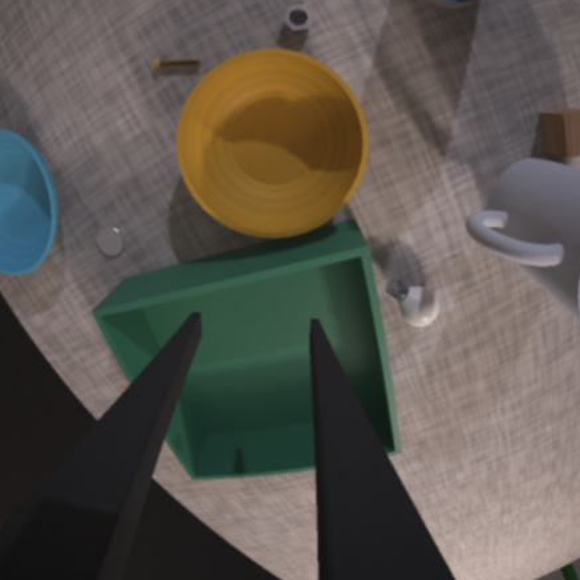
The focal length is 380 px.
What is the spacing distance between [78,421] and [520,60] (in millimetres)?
2079

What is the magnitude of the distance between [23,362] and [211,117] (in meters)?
1.872

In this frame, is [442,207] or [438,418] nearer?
[442,207]

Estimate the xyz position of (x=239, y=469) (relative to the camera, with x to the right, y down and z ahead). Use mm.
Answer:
(-39, 145, 280)

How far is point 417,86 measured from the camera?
19.7 cm

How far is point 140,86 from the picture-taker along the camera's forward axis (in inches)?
7.92

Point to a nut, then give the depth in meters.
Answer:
(297, 9), 0.174 meters

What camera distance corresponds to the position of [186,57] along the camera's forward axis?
0.634 feet

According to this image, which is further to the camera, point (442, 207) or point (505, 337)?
point (505, 337)

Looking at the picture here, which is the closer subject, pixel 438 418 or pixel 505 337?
pixel 505 337

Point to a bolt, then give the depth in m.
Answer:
(166,63), 0.191 m

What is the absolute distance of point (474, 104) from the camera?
19.8 cm

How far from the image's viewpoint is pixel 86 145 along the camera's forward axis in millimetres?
218

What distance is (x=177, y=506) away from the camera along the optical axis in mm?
1917

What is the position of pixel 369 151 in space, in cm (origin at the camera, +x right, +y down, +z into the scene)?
(4.9, -8.4, 21.6)

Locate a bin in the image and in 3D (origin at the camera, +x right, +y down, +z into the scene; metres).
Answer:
(259, 347), at (-0.022, 0.042, 0.277)

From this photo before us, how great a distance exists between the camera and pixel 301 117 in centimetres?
20.5

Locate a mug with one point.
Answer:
(574,228)

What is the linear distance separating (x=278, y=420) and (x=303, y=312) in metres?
0.109

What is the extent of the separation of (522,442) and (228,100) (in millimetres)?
418

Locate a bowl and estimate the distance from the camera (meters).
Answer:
(272, 142), 0.212 meters

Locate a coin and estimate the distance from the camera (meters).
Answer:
(110,240), 0.246 meters

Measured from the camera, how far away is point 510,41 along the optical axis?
0.580 feet
